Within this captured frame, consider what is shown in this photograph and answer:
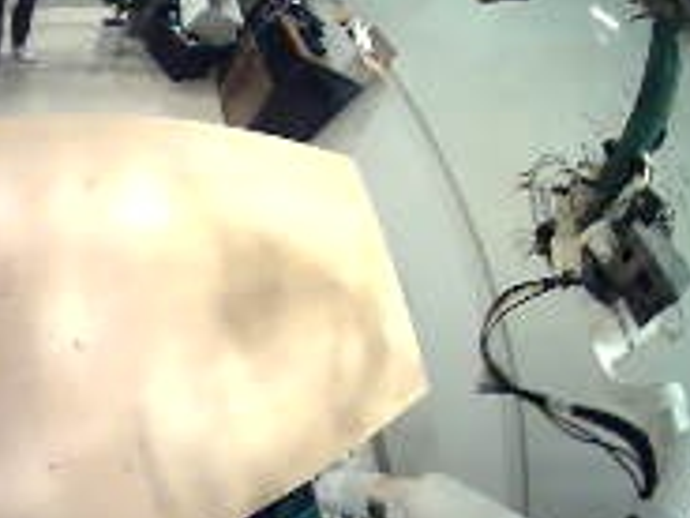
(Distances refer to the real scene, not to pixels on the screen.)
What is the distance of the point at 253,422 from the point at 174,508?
183 mm

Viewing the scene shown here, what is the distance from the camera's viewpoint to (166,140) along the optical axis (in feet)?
1.540

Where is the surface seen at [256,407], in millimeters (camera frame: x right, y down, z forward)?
(-140, 241, 400)

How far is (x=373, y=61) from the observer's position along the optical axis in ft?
4.095

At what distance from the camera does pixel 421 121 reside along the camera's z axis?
1234 mm

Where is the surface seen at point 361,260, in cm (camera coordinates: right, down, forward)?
(4.6, 0.4, 75.7)

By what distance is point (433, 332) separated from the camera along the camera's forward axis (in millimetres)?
1223

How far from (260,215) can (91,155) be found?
340mm

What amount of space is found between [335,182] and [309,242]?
0.259m

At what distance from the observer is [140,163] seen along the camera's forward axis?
1.358 ft

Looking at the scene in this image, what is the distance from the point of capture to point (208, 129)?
0.554 meters

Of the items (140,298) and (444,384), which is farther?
(444,384)

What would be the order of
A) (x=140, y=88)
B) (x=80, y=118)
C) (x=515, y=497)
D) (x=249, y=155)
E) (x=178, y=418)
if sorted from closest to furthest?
1. (x=178, y=418)
2. (x=80, y=118)
3. (x=249, y=155)
4. (x=515, y=497)
5. (x=140, y=88)

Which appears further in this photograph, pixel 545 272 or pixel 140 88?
pixel 140 88

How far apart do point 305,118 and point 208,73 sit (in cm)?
86.8

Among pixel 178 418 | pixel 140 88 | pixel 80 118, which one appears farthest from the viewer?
pixel 140 88

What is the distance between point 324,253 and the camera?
2.165 ft

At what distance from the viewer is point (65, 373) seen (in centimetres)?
22.3

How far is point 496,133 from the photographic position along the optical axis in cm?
102.9

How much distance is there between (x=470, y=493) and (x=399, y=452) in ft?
4.156

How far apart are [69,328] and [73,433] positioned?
0.461 feet

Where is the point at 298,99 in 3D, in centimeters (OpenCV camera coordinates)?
(-21.3, -83.0, 136.2)
